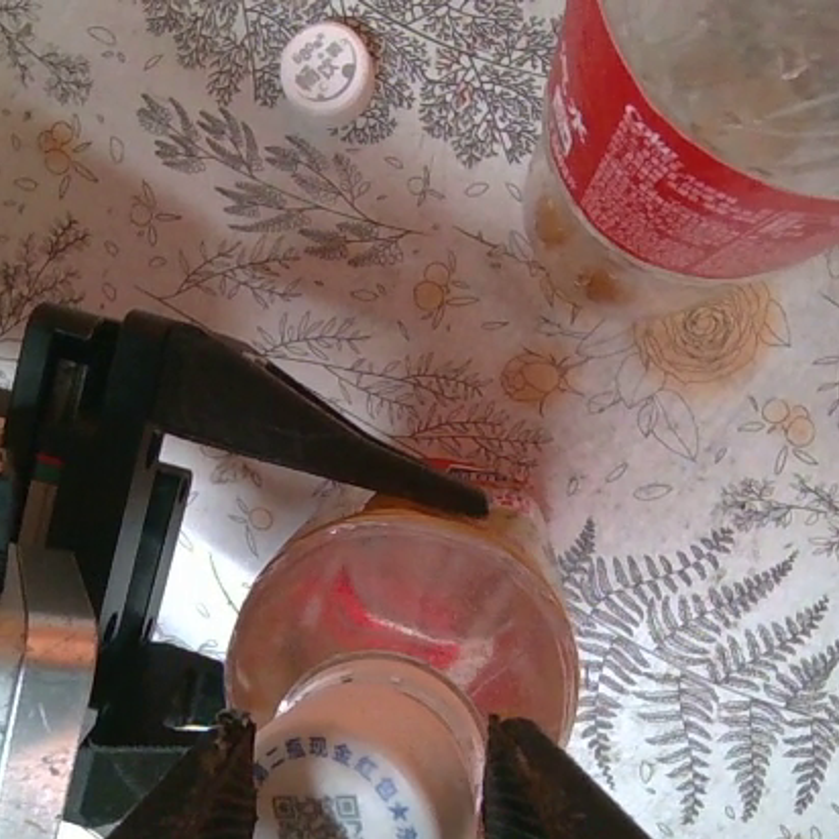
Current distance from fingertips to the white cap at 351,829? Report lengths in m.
Close to 0.008 meters.

